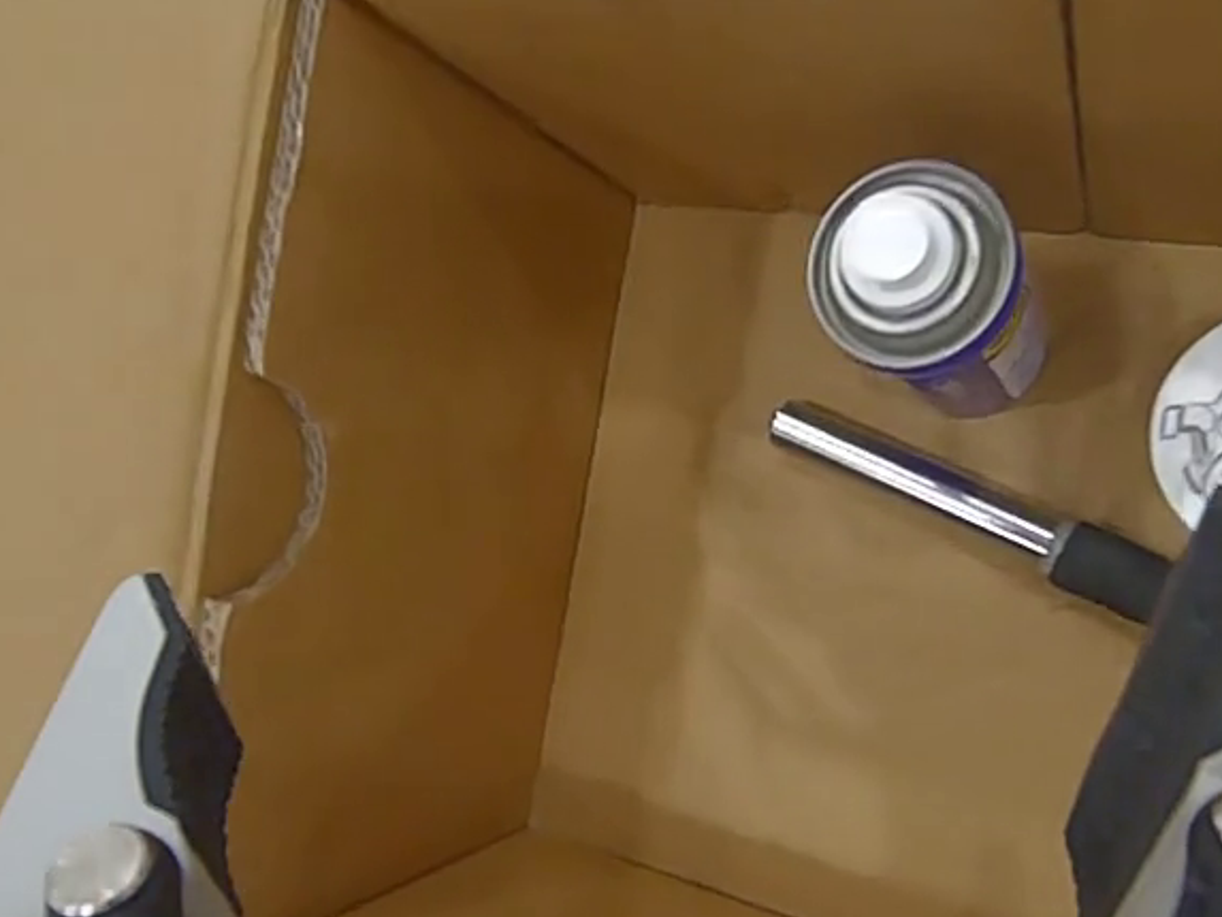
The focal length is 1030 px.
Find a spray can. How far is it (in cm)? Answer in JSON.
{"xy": [915, 263], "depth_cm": 20.0}
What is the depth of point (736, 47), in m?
0.21
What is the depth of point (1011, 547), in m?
0.28
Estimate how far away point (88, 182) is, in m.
0.20
